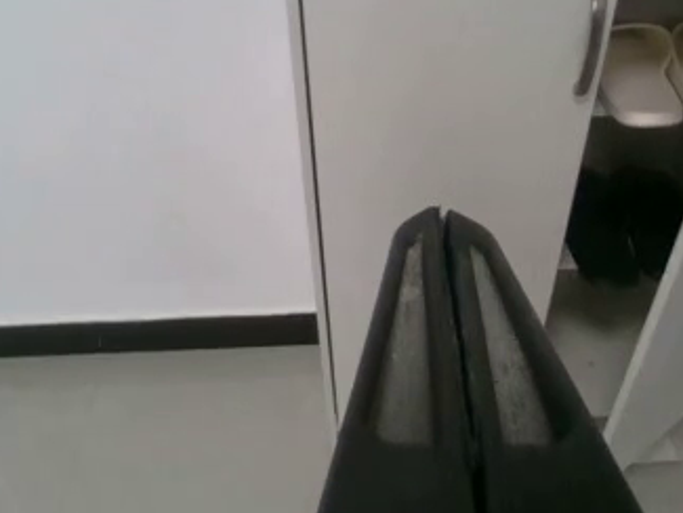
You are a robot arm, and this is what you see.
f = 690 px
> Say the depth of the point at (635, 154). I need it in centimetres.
95.6 centimetres
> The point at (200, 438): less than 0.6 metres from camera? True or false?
False
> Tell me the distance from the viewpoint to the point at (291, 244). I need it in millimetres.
1070 millimetres
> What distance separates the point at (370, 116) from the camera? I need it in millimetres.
590 millimetres
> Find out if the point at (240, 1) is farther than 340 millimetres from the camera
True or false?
True
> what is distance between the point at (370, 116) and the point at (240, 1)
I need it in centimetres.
32.9 centimetres
